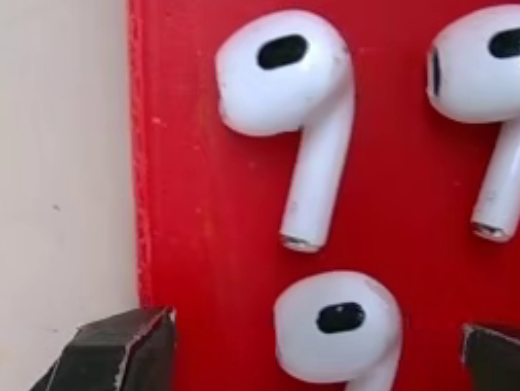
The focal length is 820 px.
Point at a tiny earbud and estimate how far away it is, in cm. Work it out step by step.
Pixel: (286, 64)
Edge pixels: (278, 14), (303, 249)
Span in the image = sqrt((303 - 278)**2 + (249 - 14)**2) = 236 px
Actual span ~ 2.9 cm
Distance from the camera = focal length * actual span / span in the image = 820 * 2.9 / 236 = 10.1 cm
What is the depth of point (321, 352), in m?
0.104
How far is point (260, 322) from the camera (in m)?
0.113
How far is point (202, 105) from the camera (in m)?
0.106
